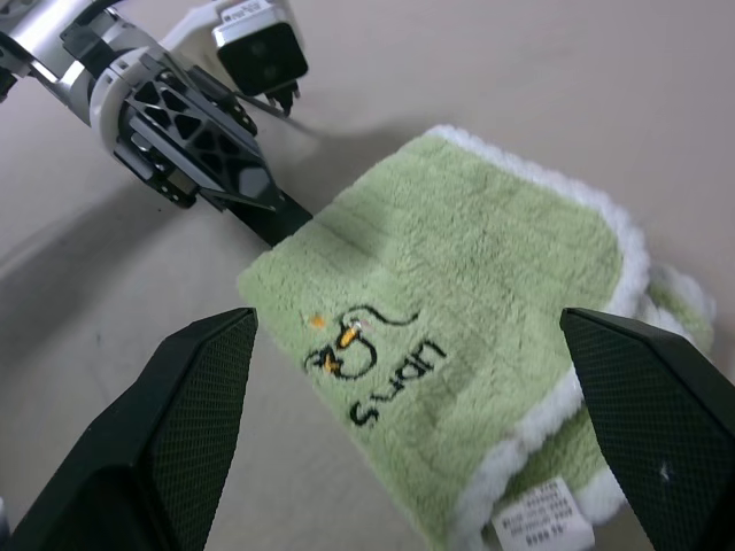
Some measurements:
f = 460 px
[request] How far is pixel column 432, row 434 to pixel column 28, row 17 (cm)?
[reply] 27.4 cm
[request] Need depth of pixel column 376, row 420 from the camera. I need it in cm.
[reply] I'd estimate 16.1 cm.
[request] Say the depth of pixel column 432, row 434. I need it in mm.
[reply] 153 mm or so.
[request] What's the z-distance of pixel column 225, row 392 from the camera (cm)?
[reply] Somewhere near 8.4 cm.
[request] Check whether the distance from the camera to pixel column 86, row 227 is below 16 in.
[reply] Yes
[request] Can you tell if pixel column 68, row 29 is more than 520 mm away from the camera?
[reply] No
